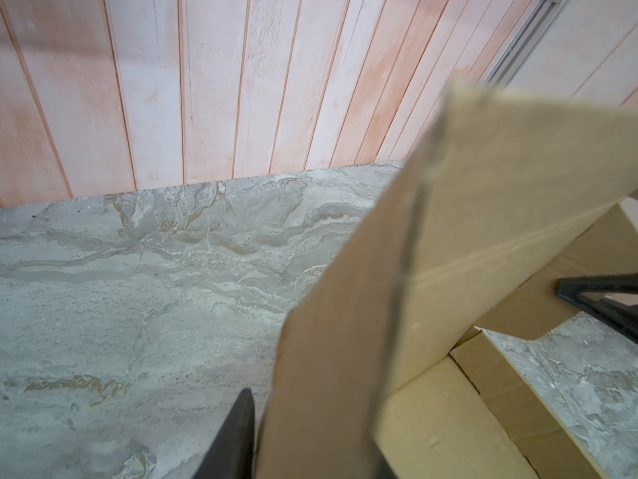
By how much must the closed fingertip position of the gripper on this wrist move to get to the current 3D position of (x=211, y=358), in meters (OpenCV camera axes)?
(-0.092, 0.052, 0.151)

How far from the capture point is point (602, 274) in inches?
9.60

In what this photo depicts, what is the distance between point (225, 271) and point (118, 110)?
0.680 ft

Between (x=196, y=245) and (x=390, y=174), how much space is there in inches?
17.87

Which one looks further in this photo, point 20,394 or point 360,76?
point 360,76

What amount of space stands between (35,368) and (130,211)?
0.18 meters

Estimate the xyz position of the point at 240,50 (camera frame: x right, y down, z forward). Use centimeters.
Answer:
(-9.7, -21.5, 32.5)

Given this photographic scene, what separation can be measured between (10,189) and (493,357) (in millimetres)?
556

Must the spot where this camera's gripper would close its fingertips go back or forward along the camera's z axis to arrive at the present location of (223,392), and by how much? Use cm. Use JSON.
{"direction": "forward", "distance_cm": 13.7}

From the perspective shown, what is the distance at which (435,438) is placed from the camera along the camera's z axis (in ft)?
0.89

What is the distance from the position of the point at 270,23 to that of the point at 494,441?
1.650 feet

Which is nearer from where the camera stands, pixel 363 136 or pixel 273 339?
pixel 273 339

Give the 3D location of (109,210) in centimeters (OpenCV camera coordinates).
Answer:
(-25.9, -3.3, 30.6)

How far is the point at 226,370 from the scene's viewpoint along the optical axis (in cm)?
24.2

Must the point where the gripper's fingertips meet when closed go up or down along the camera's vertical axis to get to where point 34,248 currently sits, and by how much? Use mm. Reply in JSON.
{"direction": "up", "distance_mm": 45}

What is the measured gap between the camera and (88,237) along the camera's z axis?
0.28 m

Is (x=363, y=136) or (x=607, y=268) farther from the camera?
(x=363, y=136)

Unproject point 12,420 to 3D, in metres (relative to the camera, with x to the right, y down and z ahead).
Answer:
(-0.221, 0.122, 0.167)

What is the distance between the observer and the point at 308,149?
1.626 ft

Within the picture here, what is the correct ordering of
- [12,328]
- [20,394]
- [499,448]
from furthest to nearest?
[499,448] → [12,328] → [20,394]

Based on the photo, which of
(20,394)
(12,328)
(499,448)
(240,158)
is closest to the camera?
(20,394)

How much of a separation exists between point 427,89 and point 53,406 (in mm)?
716

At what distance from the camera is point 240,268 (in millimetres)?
319

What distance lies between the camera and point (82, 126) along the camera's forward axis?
0.891ft

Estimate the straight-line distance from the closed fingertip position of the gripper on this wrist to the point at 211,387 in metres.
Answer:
0.17

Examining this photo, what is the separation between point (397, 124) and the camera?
60.6cm

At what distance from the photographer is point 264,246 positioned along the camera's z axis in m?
0.35
